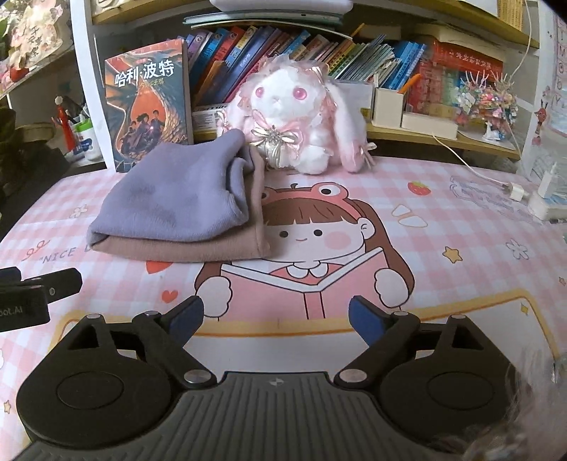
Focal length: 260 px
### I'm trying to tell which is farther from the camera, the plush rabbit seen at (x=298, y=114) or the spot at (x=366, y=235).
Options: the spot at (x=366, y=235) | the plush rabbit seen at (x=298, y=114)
the plush rabbit seen at (x=298, y=114)

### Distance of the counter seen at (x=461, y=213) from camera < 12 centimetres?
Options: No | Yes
No

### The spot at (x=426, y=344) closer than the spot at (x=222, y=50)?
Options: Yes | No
Yes

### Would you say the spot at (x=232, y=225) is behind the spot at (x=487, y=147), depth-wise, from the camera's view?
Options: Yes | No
No

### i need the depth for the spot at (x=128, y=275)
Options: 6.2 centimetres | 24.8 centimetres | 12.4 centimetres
24.8 centimetres

